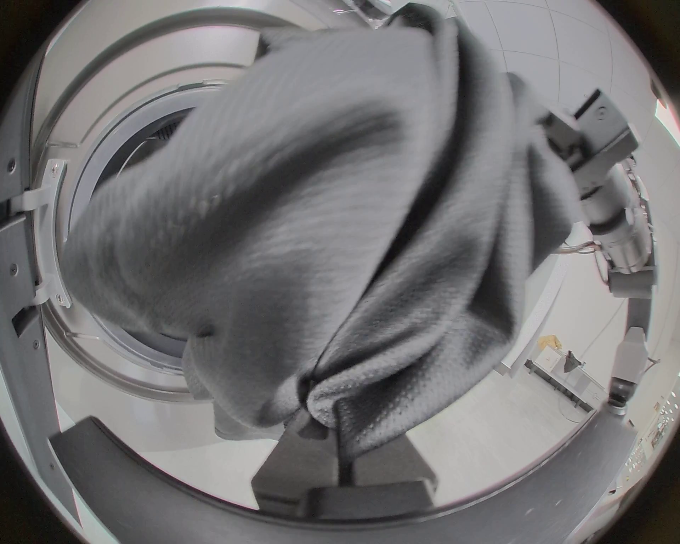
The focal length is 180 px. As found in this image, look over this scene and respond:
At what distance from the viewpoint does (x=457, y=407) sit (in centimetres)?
68.8
